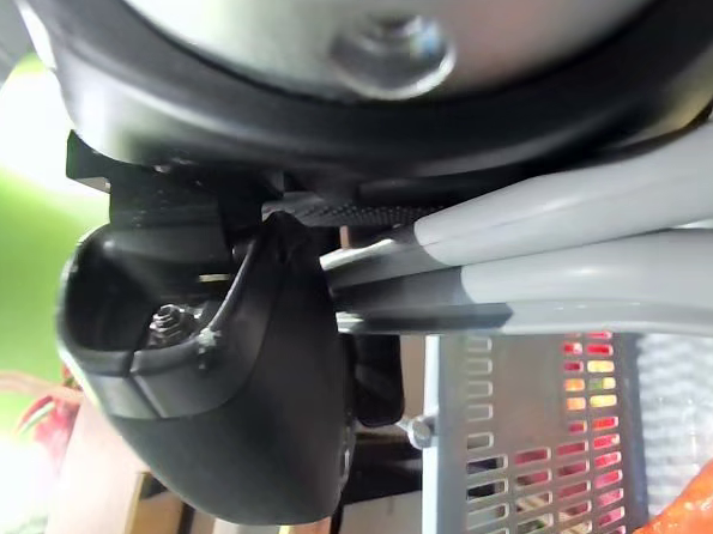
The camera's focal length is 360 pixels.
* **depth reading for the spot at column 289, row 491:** 73 millimetres
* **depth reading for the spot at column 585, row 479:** 234 millimetres
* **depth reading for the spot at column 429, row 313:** 77 millimetres
